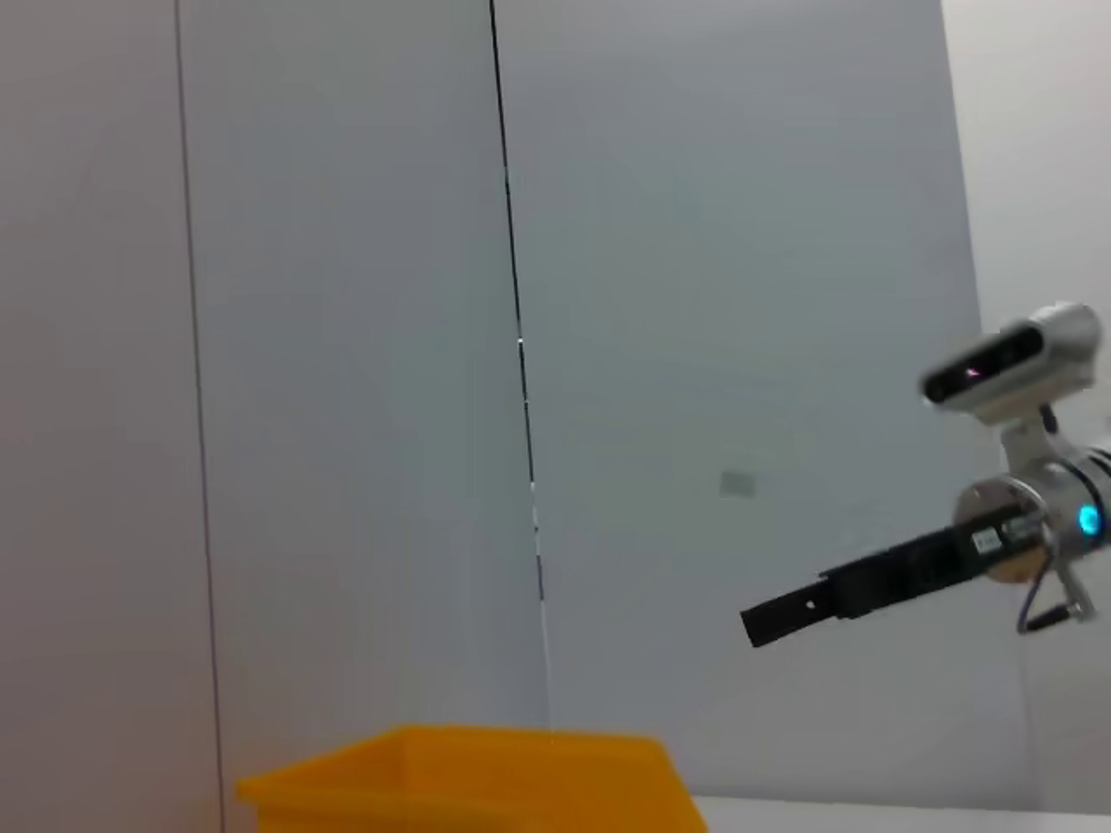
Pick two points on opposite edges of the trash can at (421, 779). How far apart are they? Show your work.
True size ≈ 23.2 cm
Edge pixels: (245, 779), (679, 779)
Apparent size = 679 − 245 = 434 px
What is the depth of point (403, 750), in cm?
66.8
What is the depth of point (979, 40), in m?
1.00
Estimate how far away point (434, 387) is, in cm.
87.4
